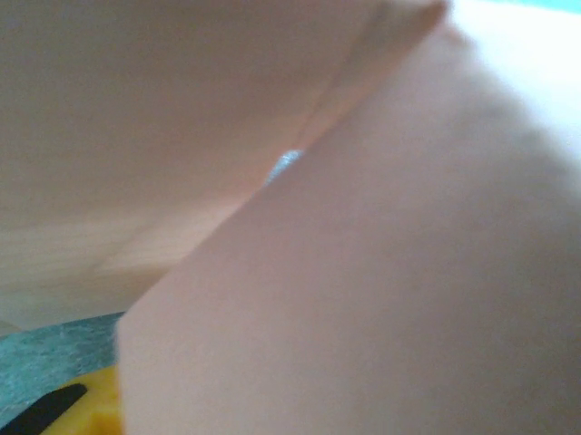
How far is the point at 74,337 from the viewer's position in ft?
0.305

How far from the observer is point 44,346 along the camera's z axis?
90 millimetres

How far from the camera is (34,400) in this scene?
0.087 m

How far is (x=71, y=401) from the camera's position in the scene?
60mm

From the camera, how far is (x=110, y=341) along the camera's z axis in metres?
0.096

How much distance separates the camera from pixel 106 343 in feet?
0.313
